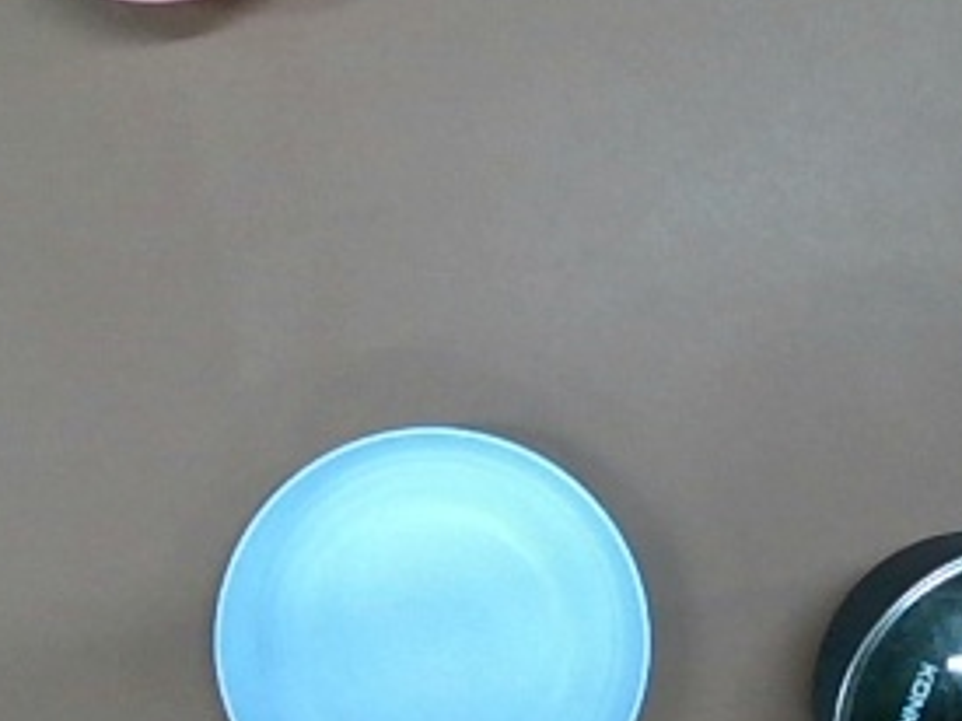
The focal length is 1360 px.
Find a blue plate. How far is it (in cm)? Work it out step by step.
Location: (432, 642)
Endpoints: (215, 642), (652, 642)
Span in the image = 652 − 215 = 437 px
Physical span ≈ 20.4 cm
Distance from the camera = focal length × physical span / span in the image = 1360 × 20.4 / 437 = 63.5 cm
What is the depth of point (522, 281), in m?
0.62
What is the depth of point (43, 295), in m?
0.63
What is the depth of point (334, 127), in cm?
61.4
